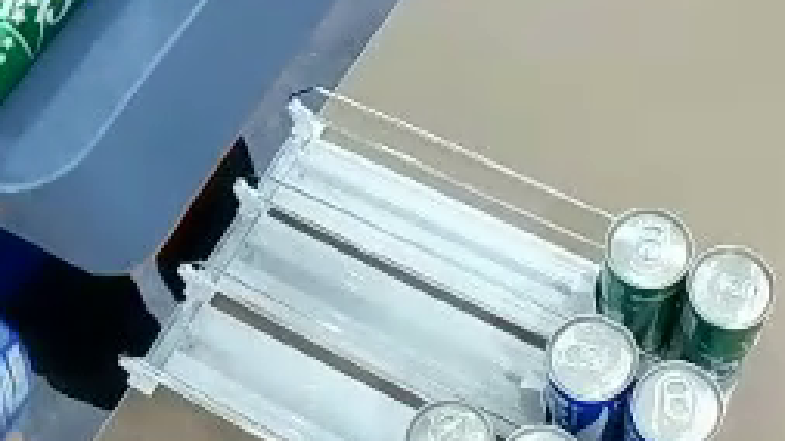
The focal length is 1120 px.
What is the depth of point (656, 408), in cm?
59.7
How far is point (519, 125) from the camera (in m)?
0.837
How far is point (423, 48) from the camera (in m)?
0.873
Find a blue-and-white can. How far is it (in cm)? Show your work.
Pixel: (587, 358)
Opposite edges: (548, 371), (629, 393)
Span in the image = √((629 − 548)² + (393 − 371)²) = 84 px
True span ≈ 4.6 cm
Depth = focal length × true span ÷ span in the image = 1120 × 4.6 ÷ 84 = 61.3 cm
